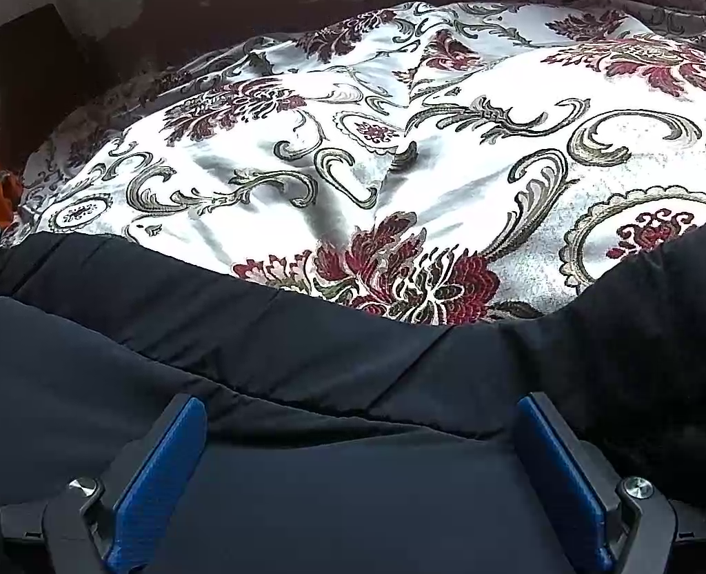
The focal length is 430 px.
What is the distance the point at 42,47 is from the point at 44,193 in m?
0.685

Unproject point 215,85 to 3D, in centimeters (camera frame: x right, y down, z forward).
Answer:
(-23.9, -34.8, 65.1)

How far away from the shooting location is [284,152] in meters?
0.310

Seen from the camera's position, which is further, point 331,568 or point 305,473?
point 305,473

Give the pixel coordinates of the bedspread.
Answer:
(491,145)

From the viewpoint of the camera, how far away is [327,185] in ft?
0.958

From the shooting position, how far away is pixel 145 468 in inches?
3.00

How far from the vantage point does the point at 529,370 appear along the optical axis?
0.123m

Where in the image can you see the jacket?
[285, 331]

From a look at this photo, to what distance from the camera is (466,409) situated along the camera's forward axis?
12.2 centimetres

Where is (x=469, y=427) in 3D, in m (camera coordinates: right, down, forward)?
(0.035, 0.042, 0.119)

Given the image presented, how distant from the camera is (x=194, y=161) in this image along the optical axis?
1.030 feet

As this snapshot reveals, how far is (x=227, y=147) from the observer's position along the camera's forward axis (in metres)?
0.320

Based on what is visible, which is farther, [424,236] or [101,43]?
[101,43]

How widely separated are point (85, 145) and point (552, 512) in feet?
3.595

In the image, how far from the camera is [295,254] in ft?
0.851

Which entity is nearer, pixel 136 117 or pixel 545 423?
pixel 545 423

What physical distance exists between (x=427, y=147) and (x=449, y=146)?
1.6 centimetres

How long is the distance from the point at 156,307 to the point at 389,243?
0.417 feet
